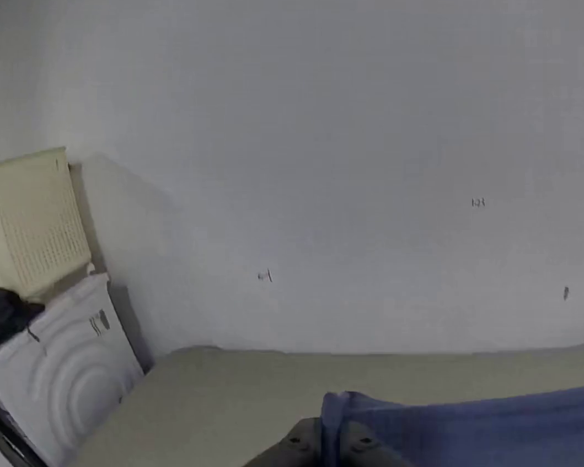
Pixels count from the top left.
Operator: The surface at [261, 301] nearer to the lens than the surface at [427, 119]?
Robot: No.
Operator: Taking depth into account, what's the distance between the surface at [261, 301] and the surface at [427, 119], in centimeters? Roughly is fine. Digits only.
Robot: 73
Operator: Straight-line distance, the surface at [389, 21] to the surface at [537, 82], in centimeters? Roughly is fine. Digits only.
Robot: 42
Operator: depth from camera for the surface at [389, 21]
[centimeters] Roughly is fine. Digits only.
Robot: 69
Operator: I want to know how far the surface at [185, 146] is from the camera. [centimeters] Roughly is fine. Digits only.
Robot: 93
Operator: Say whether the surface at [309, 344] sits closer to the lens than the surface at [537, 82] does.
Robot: No.
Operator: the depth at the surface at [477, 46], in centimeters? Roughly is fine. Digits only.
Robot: 64
